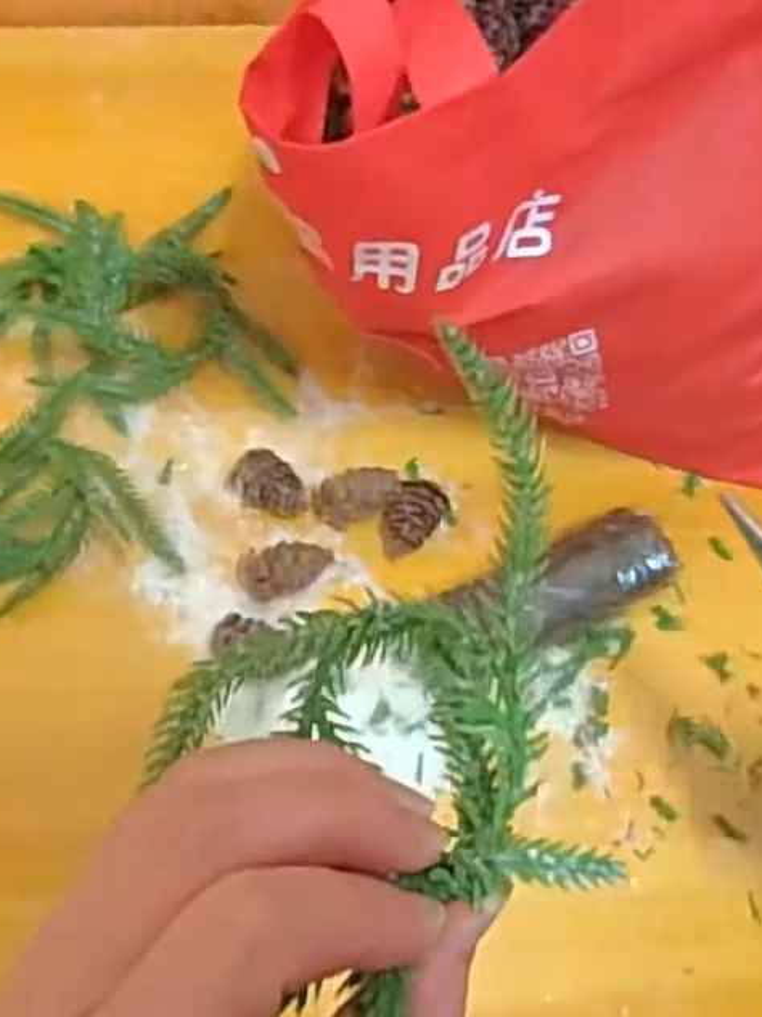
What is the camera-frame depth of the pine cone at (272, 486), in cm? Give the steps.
Opposite edges: (241, 454), (300, 513)
Actual span across the line of sight ≈ 3.5 cm
Span in pixels = √((300 − 241)² + (513 − 454)²) = 83 px
Focal length ≈ 1070 px
Distance = focal length × actual span ÷ span in pixels = 1070 × 3.5 ÷ 83 = 45.1 cm
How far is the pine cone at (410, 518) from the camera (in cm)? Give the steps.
Opposite edges: (401, 479), (401, 557)
Actual span across the line of sight ≈ 3.2 cm
Span in pixels = 557 − 479 = 78 px
Distance = focal length × actual span ÷ span in pixels = 1070 × 3.2 ÷ 78 = 43.9 cm
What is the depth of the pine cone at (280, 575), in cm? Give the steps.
Opposite edges: (239, 583), (334, 554)
Actual span across the line of sight ≈ 4.0 cm
Span in pixels = √((334 − 239)² + (583 − 554)²) = 99 px
Distance = focal length × actual span ÷ span in pixels = 1070 × 4.0 ÷ 99 = 43.2 cm
